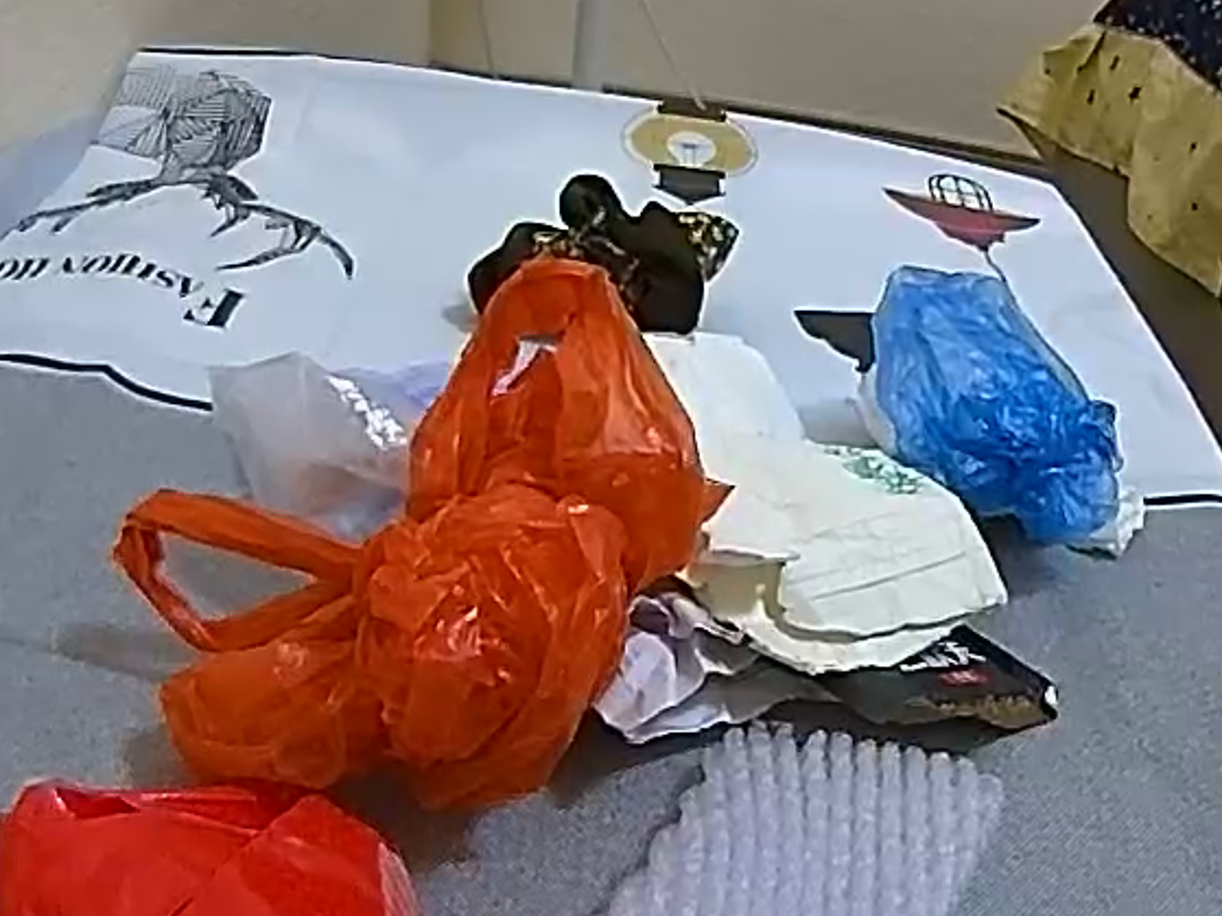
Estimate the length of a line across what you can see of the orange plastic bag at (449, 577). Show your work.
Real size: about 12.6 cm
Endpoints: (173, 745), (692, 430)
Size in the image = sqrt((692 - 173)^2 + (745 - 430)^2) = 607 px
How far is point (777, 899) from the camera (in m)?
0.253
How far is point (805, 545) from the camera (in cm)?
31.6
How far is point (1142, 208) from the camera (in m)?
0.981
